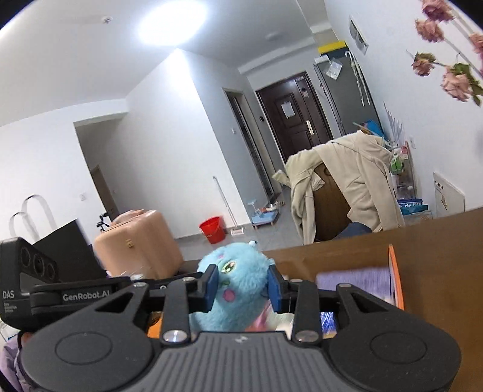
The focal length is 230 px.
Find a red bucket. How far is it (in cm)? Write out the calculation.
Position in the image: (212, 229)
Endpoints: (205, 236), (225, 223)
Apparent size = sqrt((225 - 205)**2 + (236 - 223)**2) = 24 px
Real size ~ 34.8 cm
Depth = focal length * real size / apparent size = 230 * 34.8 / 24 = 333.5 cm
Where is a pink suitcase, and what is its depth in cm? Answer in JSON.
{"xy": [139, 244], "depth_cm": 61.5}
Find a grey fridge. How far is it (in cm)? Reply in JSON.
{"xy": [347, 90], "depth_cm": 221.1}
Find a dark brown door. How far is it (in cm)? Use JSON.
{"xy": [294, 119], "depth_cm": 421.4}
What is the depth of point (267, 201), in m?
3.64
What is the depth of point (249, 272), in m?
0.14
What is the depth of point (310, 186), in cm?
101.6
